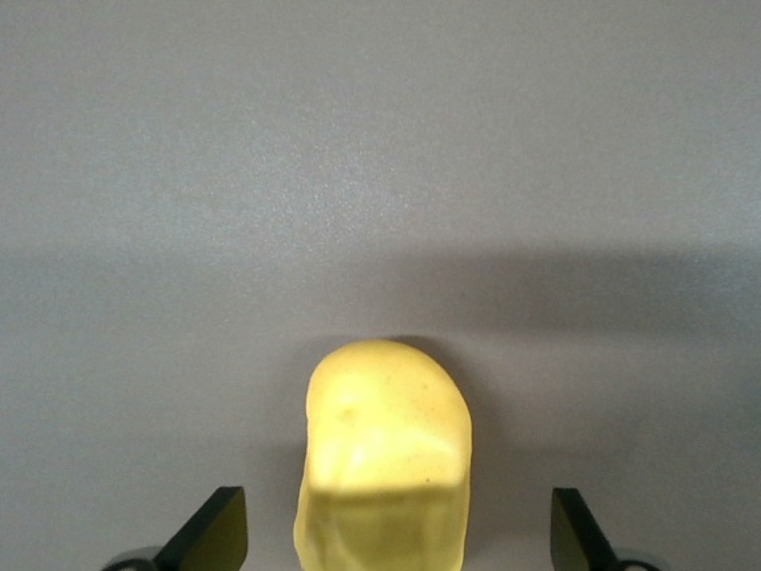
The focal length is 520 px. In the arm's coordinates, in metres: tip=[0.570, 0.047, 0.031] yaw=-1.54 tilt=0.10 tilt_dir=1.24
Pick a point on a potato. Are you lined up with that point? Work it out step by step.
Potato: at (385, 496)
Where the gripper would land: (399, 522)
Offset right in the image ≈ -0.001 m
Offset up in the image ≈ 0.016 m
Image right, in the arm's axes = (cos(yaw), sin(yaw)) = (cos(-1.54), sin(-1.54)) = (0.031, -1.000)
Image up, in the arm's axes = (-sin(yaw), cos(yaw)) = (1.000, 0.031)
Move = offset right × image right + offset up × image up = -0.001 × (0.031, -1.000) + 0.016 × (1.000, 0.031) = (0.016, 0.001) m
Goal = tip + move = (0.570, 0.047) + (0.016, 0.001) = (0.586, 0.048) m
Length of the move = √(0.016² + 0.001²) = 0.016 m
Lined up (within 0.02 m)? 0.016 < 0.02, so yes
